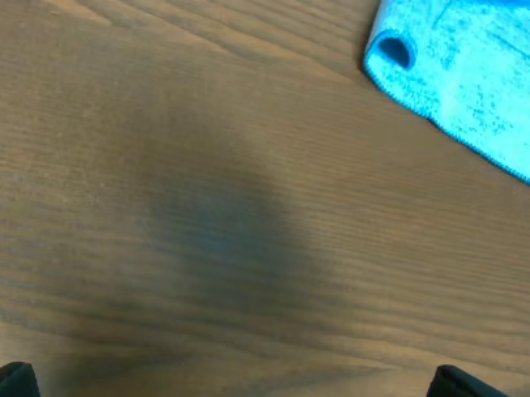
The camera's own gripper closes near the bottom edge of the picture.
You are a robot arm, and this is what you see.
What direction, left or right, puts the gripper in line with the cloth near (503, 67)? Right
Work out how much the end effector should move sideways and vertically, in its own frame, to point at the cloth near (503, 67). 214 mm to the right / 46 mm up
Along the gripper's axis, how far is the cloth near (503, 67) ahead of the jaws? 281 mm
